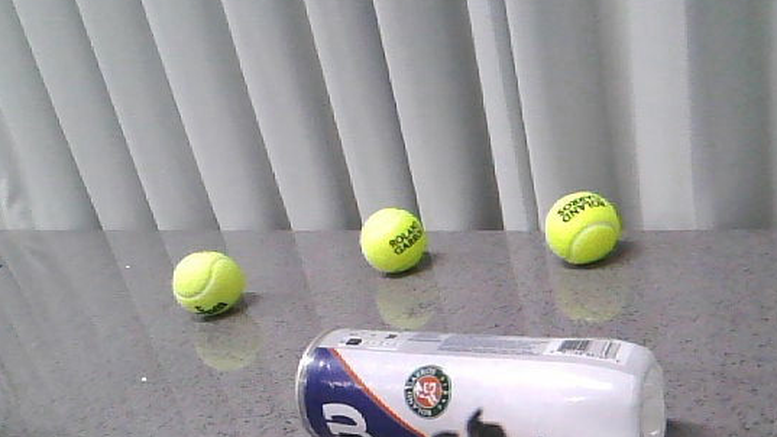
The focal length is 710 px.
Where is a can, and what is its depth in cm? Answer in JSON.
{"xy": [578, 404], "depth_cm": 35.1}
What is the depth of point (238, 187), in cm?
102.2
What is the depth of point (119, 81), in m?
1.028
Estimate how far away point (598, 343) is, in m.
0.374
